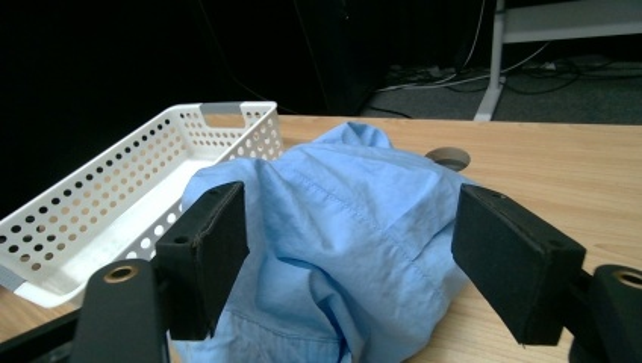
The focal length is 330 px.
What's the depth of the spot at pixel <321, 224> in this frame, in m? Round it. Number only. 0.20
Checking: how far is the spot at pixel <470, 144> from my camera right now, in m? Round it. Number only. 0.38
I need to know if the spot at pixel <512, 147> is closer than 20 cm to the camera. No.
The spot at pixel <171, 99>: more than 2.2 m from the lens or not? No.
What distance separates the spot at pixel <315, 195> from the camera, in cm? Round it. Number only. 22
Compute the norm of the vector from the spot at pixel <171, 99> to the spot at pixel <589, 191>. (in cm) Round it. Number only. 148
